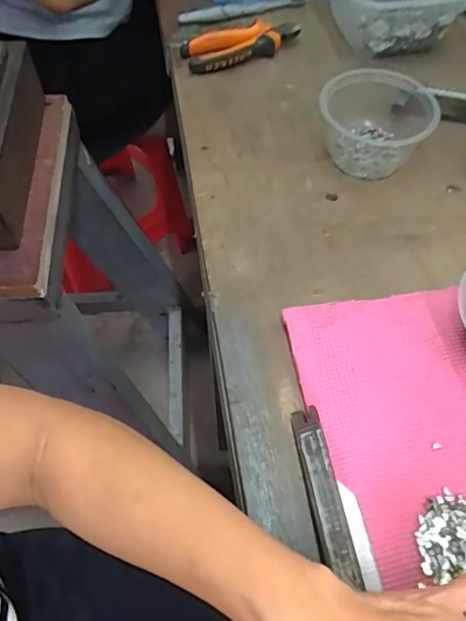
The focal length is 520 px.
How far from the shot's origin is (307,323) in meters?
0.43

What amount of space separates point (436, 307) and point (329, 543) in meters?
0.22

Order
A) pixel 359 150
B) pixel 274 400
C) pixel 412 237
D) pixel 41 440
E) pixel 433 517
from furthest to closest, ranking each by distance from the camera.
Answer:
pixel 359 150, pixel 412 237, pixel 274 400, pixel 433 517, pixel 41 440

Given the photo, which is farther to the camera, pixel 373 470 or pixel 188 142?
pixel 188 142

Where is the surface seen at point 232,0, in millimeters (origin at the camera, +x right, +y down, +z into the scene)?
(0, -401, 684)

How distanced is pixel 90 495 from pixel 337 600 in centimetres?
14.9

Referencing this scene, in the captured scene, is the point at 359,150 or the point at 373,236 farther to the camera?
the point at 359,150

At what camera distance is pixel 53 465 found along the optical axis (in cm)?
30.7

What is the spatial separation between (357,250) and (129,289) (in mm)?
683

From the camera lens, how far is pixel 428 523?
34.4cm

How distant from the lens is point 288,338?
0.43 meters

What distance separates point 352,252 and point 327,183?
9.1 centimetres

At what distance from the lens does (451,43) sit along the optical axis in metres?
0.65

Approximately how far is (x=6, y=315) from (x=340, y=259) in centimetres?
35.0

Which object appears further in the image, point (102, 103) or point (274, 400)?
point (102, 103)

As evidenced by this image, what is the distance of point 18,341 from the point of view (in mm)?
584

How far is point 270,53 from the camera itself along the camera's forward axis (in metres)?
0.64

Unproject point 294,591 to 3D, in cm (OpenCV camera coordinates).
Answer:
(3.3, 14.8, 26.8)

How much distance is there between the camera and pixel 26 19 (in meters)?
0.81

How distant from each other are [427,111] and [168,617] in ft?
1.94

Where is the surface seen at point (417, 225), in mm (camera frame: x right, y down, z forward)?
(180, -83, 503)

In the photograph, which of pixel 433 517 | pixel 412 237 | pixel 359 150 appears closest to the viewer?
pixel 433 517

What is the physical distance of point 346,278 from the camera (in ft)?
1.54
